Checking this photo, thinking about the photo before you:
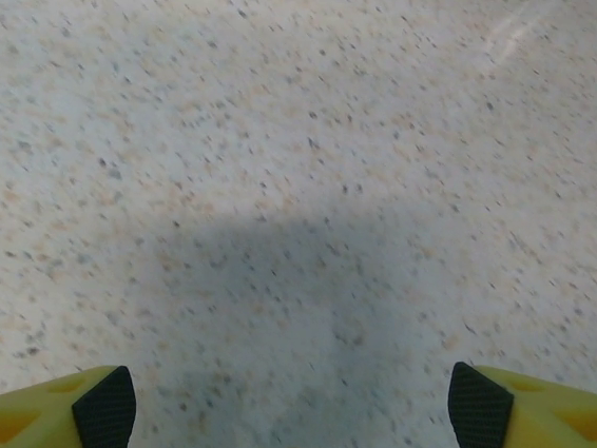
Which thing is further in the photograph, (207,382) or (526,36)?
(526,36)

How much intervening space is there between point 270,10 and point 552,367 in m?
0.212

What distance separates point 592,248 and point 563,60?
4.82 inches

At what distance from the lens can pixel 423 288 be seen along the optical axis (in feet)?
0.565

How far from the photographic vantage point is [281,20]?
0.212 m

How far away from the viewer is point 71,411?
6.8 cm

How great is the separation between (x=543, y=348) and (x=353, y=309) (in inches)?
3.34

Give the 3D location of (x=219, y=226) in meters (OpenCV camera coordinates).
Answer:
(-0.031, 0.001, 0.162)

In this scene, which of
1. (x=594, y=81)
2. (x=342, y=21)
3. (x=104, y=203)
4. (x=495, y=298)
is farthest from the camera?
(x=594, y=81)

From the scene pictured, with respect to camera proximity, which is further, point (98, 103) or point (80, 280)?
point (98, 103)

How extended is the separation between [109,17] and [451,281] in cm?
19.5

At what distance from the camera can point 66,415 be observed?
6.6 centimetres

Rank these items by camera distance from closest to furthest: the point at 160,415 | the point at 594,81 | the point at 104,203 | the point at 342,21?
1. the point at 160,415
2. the point at 104,203
3. the point at 342,21
4. the point at 594,81

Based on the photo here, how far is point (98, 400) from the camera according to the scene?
0.250 ft

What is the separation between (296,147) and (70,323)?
0.113 m

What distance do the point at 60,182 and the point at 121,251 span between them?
0.120 feet

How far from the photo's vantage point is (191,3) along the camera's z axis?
20.3cm

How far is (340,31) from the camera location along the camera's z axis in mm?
219

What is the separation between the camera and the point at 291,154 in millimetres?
183

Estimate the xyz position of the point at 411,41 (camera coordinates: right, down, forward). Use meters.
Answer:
(0.062, -0.100, 0.229)

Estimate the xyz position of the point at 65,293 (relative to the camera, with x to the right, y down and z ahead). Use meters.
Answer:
(-0.081, 0.024, 0.139)

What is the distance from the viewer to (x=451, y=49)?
0.767ft

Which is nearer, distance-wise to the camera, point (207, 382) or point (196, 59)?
point (207, 382)
